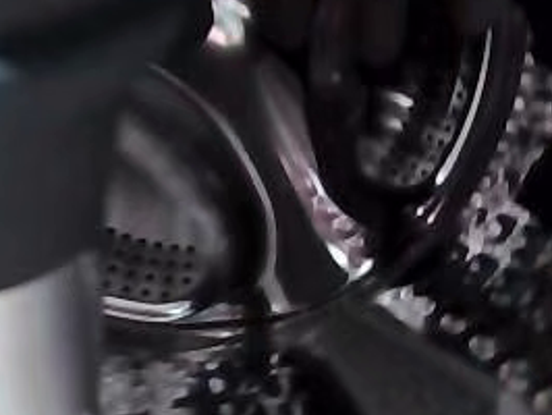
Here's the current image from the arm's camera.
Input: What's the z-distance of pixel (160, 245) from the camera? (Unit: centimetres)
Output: 53.5 cm.
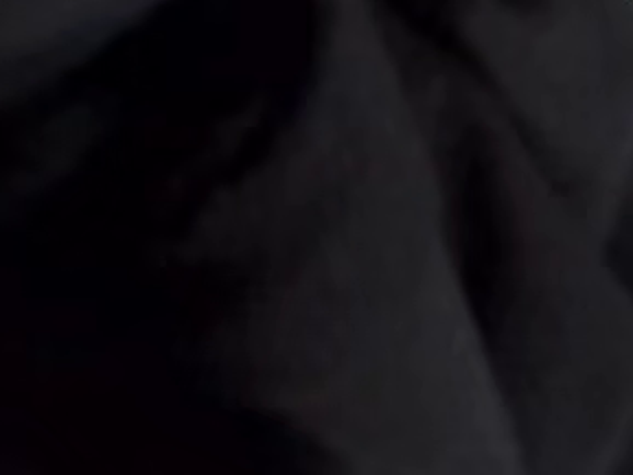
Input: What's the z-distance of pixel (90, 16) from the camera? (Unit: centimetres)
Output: 6.4 cm.
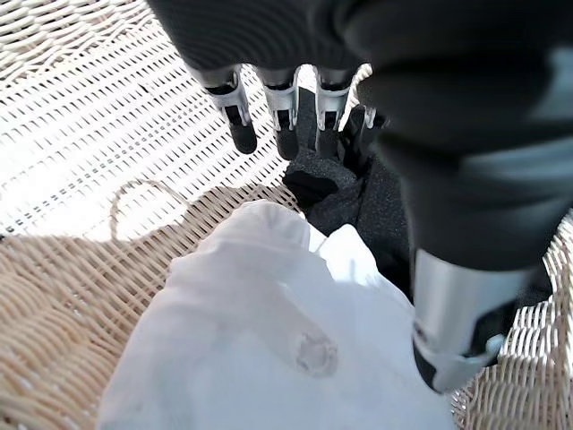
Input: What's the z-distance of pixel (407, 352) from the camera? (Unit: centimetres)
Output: 13.4 cm.
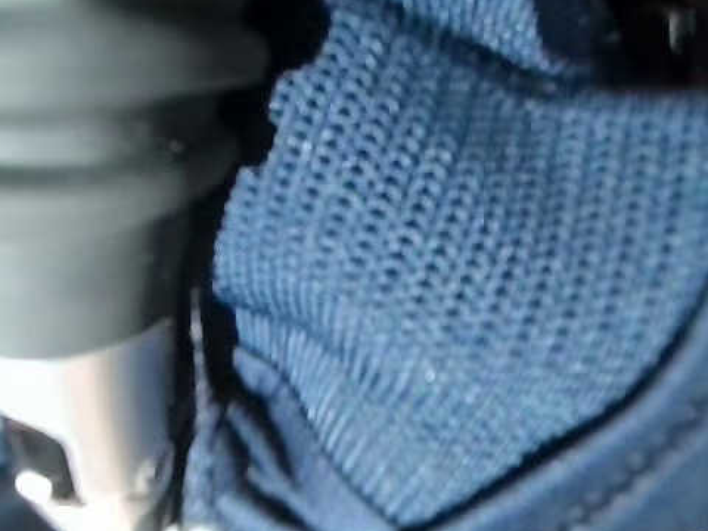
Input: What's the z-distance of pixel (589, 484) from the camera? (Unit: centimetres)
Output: 7.2 cm.
